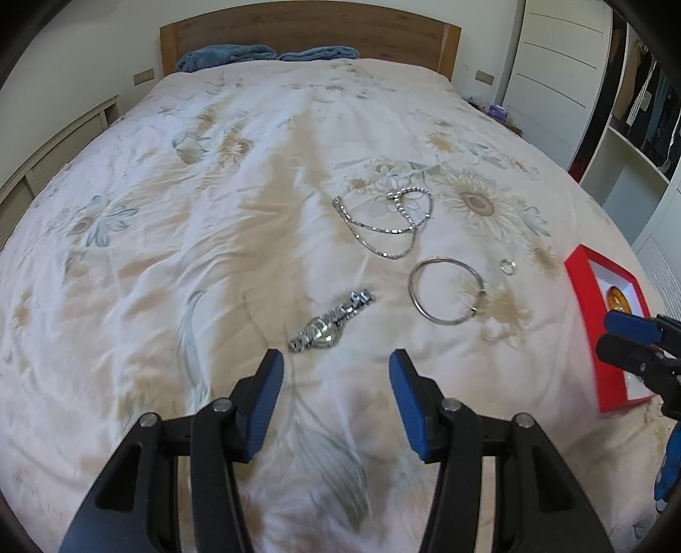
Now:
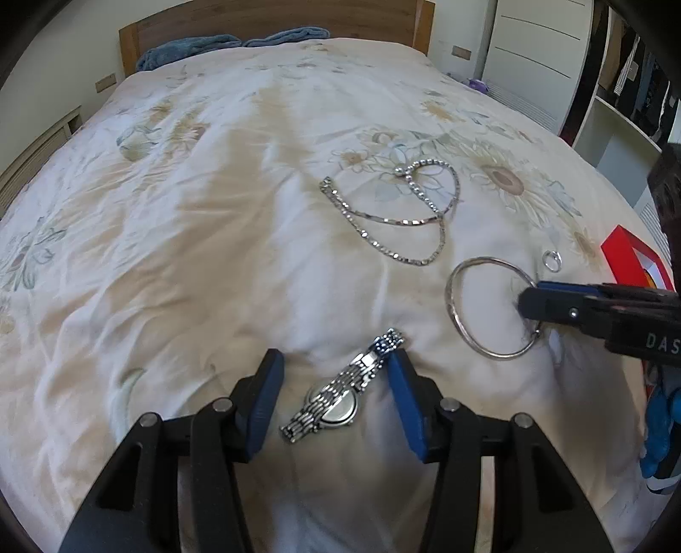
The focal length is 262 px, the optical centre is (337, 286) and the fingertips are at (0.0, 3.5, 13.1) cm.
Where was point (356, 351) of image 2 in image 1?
[339, 302]
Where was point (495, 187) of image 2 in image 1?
[466, 209]
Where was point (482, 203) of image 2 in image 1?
[448, 220]
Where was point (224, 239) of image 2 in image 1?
[270, 228]
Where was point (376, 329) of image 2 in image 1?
[354, 290]
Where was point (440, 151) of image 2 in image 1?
[426, 180]
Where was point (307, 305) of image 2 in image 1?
[313, 271]
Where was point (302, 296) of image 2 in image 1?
[311, 265]
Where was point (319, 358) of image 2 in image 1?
[316, 303]
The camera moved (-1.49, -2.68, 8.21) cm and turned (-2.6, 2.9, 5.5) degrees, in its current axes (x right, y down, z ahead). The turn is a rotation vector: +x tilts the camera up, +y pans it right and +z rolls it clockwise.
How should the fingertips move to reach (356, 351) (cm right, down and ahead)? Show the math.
In image 1: (339, 302)
Lens distortion: small
Without the rotation = (339, 302) rotated by (2.6, -2.9, -5.5) degrees = (327, 290)
Disparity in y = 290 − 351 = -61 px
Pixels from centre = 290 − 286 = 4 px
Depth = (focal length × move down − pixels from centre × move ahead) ÷ disparity = (262 × (-2.68) − 4 × 8.21) ÷ (-61) = (-702.16 − 32.84) ÷ (-61) = -735 ÷ (-61) = 12.0 cm
Right of the camera = (x − centre x) × depth ÷ focal length = (356 − 337) × 12.0 ÷ 262 = 0.9 cm
Down from the camera = (y − centre y) × depth ÷ focal length = (351 − 286) × 12.0 ÷ 262 = 3.0 cm
From the fingertips = (right, down, depth) − fingertips = (0.9, 3.0, 12.0) − (0.0, 3.5, 13.1) = (0.9, -0.5, -1.1) cm
Is that point where the fingertips would close? yes
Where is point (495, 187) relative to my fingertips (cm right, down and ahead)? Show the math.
In image 1: (466, 209)
Lens distortion: too large to triangulate
Depth by eye ≈ 19.3 cm
Right of the camera ≈ 14.3 cm
Down from the camera ≈ -9.0 cm
From the fingertips = (right, down, depth) − fingertips = (14.3, -9.0, 19.3) − (0.0, 3.5, 13.1) = (14.3, -12.5, 6.2) cm
Is that point where the fingertips would close? no
